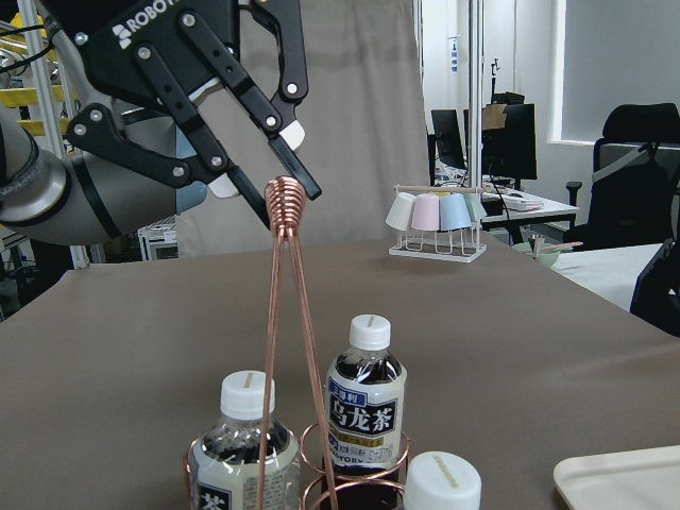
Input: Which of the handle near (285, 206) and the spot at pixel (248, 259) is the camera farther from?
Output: Looks like the spot at pixel (248, 259).
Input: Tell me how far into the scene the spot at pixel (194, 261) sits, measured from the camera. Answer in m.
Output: About 1.398m.
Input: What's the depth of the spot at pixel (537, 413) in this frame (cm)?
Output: It's 60.3cm away.
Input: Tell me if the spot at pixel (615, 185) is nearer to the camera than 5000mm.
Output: Yes.
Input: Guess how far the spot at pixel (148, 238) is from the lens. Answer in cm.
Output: The spot at pixel (148, 238) sits about 203.9cm away.
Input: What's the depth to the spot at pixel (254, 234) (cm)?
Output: I'd say 203.8cm.
